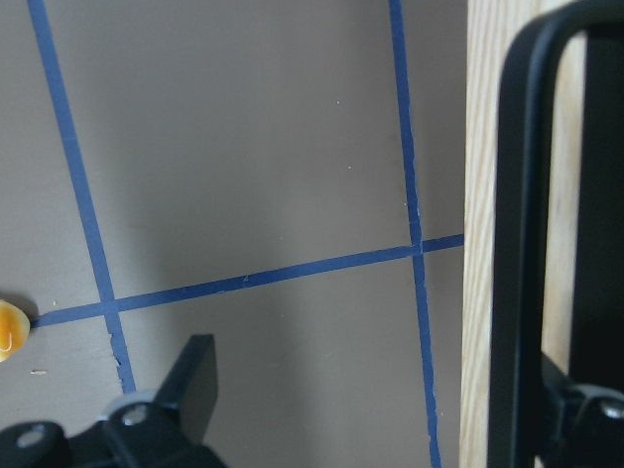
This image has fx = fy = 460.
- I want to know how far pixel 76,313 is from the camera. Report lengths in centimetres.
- 34.0 centimetres
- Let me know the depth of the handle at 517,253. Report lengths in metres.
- 0.108 metres
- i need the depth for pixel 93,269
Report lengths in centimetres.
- 33.6 centimetres
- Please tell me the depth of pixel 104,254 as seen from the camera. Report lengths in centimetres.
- 33.6 centimetres
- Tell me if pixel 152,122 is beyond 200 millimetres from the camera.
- yes
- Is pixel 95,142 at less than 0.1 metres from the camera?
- no
